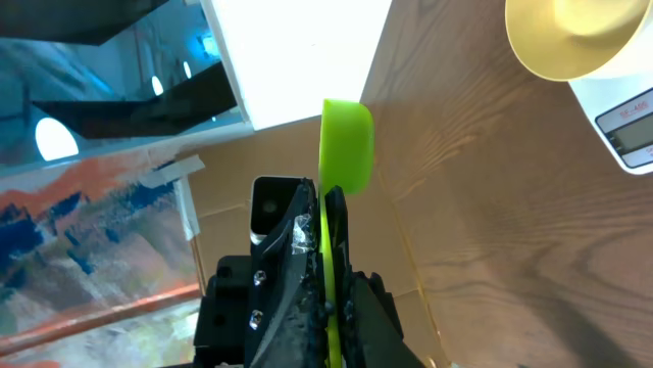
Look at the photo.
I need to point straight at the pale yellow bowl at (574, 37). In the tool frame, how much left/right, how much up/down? 217 millimeters right; 68 millimeters up
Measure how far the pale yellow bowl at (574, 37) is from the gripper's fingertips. Approximately 331 millimeters
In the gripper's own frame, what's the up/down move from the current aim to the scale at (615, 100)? 17 millimeters up
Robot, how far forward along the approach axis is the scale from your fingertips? Approximately 220 millimeters
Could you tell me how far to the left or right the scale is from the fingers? 254 millimeters right
